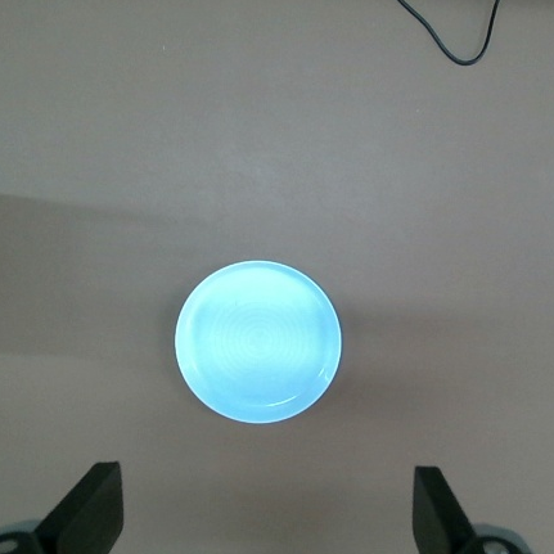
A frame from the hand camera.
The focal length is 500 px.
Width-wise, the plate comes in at 186mm.
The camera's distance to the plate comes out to 572mm.
